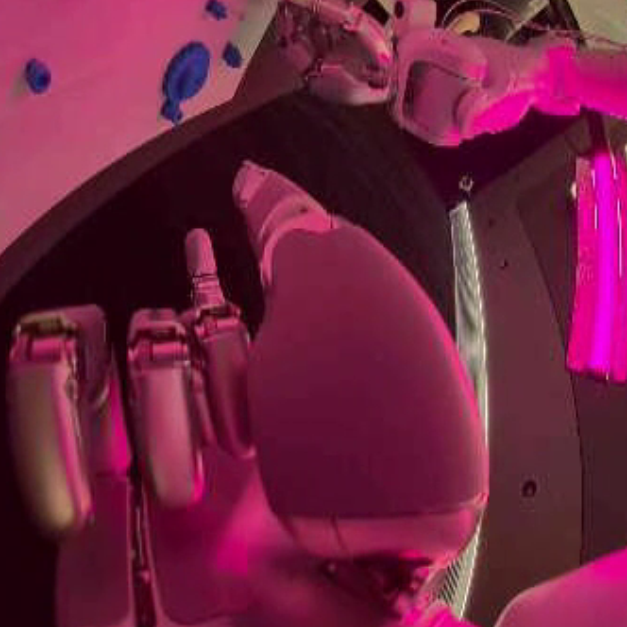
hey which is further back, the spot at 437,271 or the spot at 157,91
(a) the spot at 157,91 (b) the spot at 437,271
(b)
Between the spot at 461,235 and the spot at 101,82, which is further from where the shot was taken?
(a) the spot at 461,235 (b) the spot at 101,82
(a)
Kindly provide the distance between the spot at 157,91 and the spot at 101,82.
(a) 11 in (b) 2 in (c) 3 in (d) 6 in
(c)
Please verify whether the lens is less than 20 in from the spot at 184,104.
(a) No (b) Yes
(b)
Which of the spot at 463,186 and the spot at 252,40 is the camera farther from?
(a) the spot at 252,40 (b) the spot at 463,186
(b)
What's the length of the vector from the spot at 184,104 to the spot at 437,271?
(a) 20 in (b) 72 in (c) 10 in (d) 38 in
(b)
